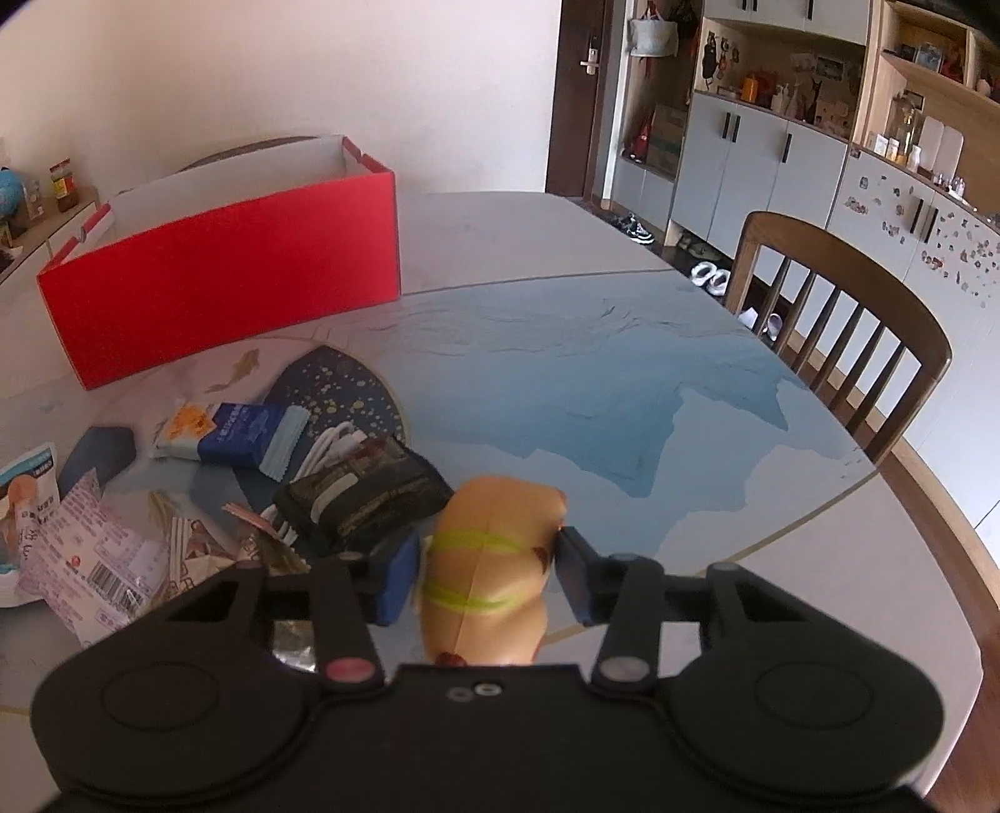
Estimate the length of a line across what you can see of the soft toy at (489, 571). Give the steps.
Actual size ~ 3.6 cm
Opposite edges: (423, 561), (547, 580)
Apparent size = sqrt((547 - 423)**2 + (580 - 561)**2) = 125 px
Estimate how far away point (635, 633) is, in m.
0.066
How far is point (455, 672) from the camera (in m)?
0.057
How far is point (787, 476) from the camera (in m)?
0.245
